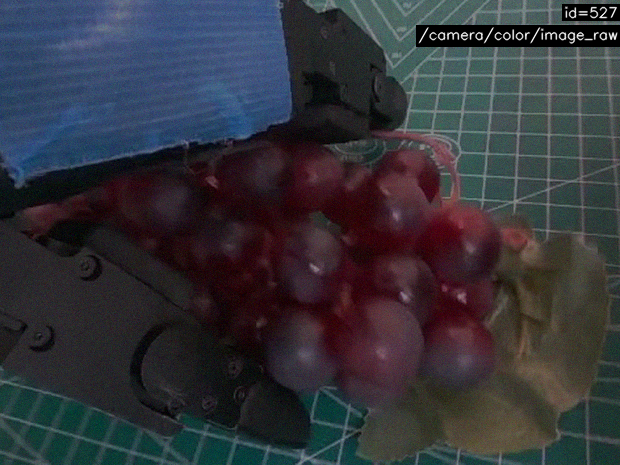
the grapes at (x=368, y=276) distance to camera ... 10.8 centimetres
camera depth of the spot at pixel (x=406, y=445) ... 12.4 centimetres
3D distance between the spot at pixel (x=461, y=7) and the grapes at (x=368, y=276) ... 16.9 centimetres
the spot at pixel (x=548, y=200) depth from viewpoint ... 16.3 centimetres
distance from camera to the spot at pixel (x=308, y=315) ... 10.7 centimetres
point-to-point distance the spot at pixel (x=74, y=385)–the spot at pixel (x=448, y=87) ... 17.0 centimetres
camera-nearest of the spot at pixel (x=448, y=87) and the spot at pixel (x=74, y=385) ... the spot at pixel (x=74, y=385)
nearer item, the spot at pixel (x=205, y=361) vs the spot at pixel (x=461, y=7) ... the spot at pixel (x=205, y=361)
